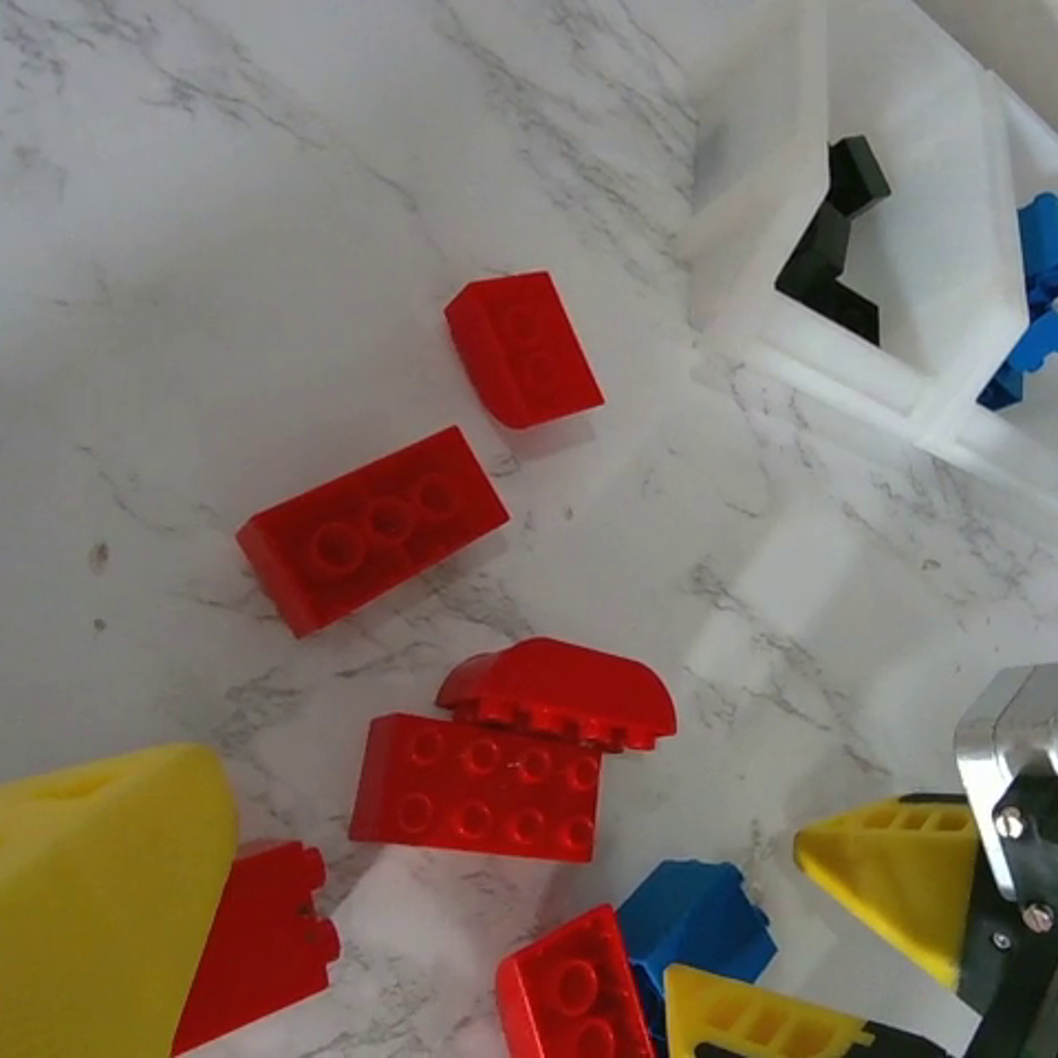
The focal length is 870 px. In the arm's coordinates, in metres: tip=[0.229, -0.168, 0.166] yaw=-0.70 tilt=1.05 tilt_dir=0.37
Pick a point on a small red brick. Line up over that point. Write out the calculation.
Small red brick: pixel (261, 944)
Going straight down, the gripper lands at: (259, 810)
Offset right in the picture ~ -0.004 m
Offset up in the picture ~ -0.027 m
Picture right, in the arm's axes = (cos(yaw), sin(yaw)) = (cos(-0.70), sin(-0.70)) = (0.765, -0.644)
Picture up, in the arm's axes = (-sin(yaw), cos(yaw)) = (0.644, 0.765)
Move = offset right * picture right + offset up * picture up = -0.004 * (0.765, -0.644) + (-0.027) * (0.644, 0.765) = (-0.020, -0.018) m
New position = tip + move = (0.229, -0.168) + (-0.020, -0.018) = (0.209, -0.186) m
Distance to move = sqrt((-0.020)**2 + (-0.018)**2) = 0.027 m
Lined up before the move (within 0.02 m)? 0.027 >= 0.02, so no
